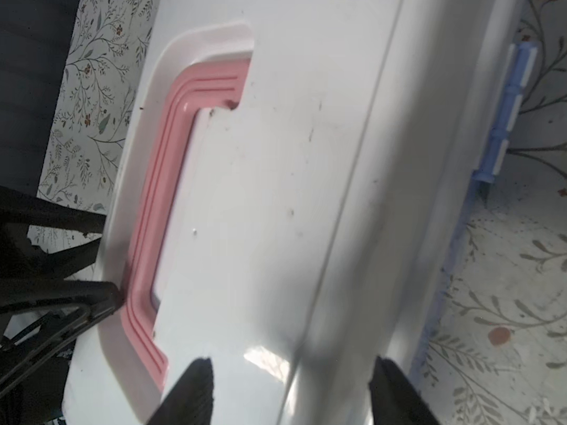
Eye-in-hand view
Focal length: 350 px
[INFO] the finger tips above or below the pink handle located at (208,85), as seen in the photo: below
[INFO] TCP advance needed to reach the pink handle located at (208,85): 9 centimetres
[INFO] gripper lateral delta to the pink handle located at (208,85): 3 centimetres left
